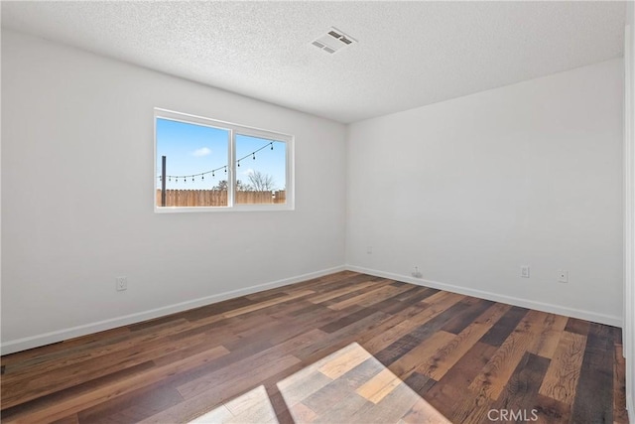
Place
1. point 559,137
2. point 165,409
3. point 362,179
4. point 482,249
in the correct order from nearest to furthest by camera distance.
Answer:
point 165,409 < point 559,137 < point 482,249 < point 362,179

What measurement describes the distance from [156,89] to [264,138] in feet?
4.58

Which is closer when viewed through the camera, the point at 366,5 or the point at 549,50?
the point at 366,5

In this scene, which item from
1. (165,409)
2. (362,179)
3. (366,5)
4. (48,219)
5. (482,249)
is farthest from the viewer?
(362,179)

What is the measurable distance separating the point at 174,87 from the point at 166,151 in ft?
2.14

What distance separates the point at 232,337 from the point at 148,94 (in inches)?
94.8

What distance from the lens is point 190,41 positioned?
2.41 meters

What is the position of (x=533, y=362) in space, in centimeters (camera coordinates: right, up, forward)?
(152, -106, 213)

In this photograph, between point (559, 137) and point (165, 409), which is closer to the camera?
point (165, 409)

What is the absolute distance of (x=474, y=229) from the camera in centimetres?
365

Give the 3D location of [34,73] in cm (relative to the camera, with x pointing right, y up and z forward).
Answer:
(-221, 108, 236)

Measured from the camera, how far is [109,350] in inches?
91.7

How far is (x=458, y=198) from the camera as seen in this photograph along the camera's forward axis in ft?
12.4

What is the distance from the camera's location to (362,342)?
8.09 ft

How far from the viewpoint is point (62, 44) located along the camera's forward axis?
8.09 feet

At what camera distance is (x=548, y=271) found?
313cm

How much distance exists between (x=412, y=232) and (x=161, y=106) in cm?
342

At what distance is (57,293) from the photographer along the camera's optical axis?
247cm

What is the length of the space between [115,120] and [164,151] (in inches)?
20.1

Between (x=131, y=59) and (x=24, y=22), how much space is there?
693mm

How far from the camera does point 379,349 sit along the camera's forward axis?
92.6 inches

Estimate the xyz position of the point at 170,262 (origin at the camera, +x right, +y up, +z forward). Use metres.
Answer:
(-1.51, -0.52, 3.10)
